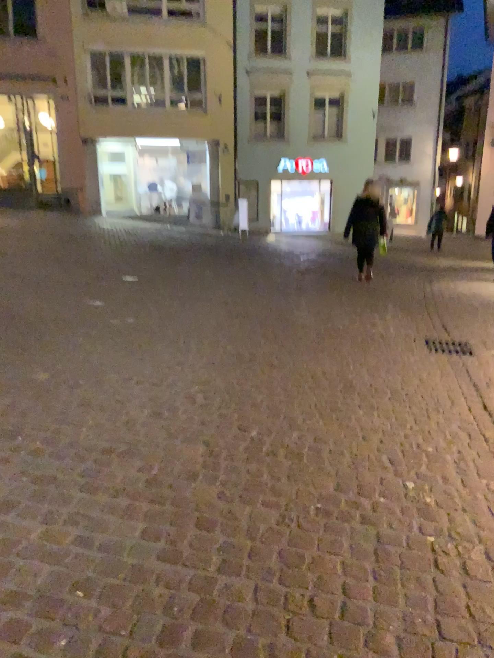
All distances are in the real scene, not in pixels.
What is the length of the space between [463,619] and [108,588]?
112 cm

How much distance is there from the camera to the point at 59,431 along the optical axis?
2783 mm

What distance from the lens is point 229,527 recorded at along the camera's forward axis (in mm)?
2100

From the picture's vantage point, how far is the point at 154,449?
2.66m

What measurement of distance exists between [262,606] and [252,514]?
1.63 feet

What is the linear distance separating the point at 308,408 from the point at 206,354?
1141 millimetres

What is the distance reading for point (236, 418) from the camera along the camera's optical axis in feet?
10.0

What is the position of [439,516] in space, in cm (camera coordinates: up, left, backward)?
(-79, -79, -223)

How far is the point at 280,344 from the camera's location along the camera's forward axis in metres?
4.53

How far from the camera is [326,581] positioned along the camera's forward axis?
6.03 ft

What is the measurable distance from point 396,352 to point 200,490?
2594 millimetres

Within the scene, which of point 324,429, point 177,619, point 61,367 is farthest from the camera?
point 61,367

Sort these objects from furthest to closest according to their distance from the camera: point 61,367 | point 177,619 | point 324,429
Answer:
point 61,367 → point 324,429 → point 177,619

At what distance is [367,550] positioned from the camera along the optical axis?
2002 mm

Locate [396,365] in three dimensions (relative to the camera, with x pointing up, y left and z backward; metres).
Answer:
(-0.33, -1.14, -4.15)

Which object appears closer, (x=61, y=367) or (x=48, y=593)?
(x=48, y=593)

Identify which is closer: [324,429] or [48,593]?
[48,593]

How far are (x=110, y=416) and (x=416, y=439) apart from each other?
166 centimetres

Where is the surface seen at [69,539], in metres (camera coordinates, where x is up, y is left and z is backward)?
(-0.78, 0.63, -1.96)

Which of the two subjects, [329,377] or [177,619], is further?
[329,377]

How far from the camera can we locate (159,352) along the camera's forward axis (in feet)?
13.6

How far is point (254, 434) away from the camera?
2.89 metres

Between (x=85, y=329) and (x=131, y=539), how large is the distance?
2.90 metres
